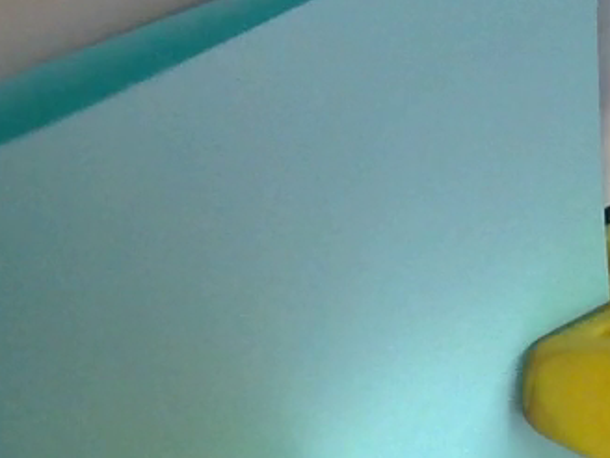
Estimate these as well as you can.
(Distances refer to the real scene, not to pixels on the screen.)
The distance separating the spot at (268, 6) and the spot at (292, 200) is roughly 2 cm.
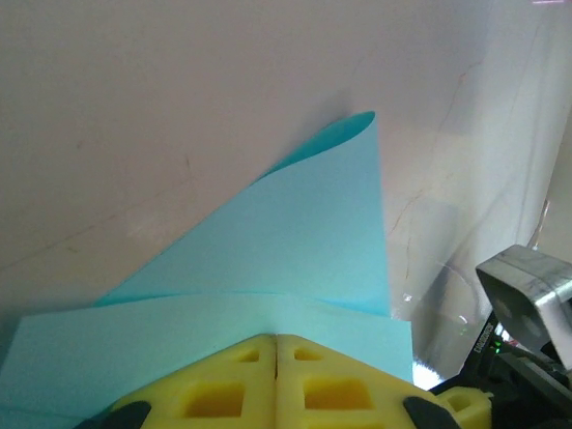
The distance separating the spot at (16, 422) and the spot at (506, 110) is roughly 24 cm.
